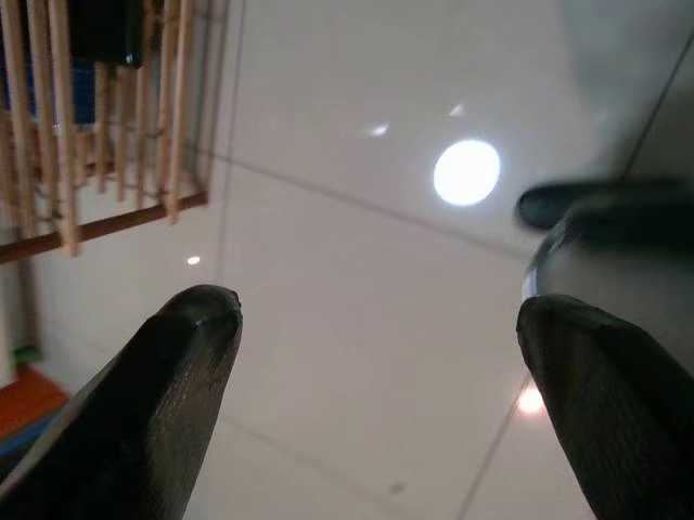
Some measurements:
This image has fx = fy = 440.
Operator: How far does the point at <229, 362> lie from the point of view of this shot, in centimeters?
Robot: 9.5
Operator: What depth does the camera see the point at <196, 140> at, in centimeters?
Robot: 73.7
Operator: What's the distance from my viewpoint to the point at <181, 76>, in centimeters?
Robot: 64.5
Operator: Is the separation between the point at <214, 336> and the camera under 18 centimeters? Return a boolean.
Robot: True
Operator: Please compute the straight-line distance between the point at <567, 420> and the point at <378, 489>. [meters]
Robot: 0.887
